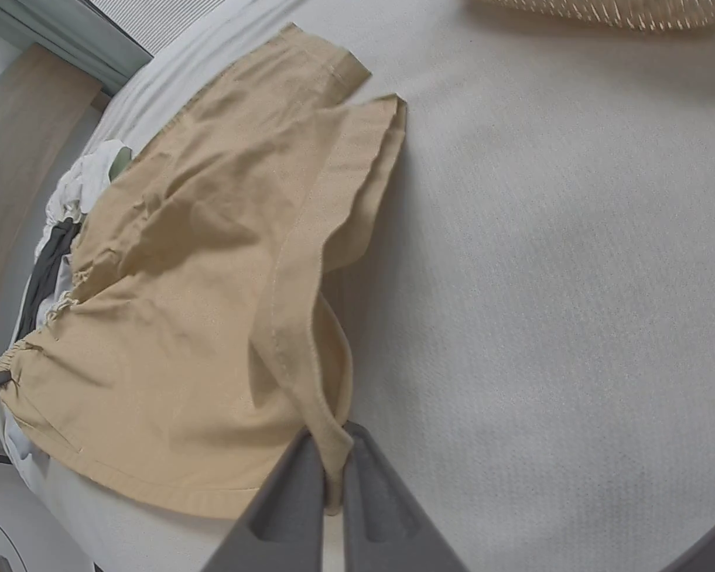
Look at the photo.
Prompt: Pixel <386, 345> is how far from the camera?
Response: approx. 5.4 inches

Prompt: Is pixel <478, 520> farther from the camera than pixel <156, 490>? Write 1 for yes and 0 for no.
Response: 0

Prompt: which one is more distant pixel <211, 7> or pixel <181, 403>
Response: pixel <211, 7>

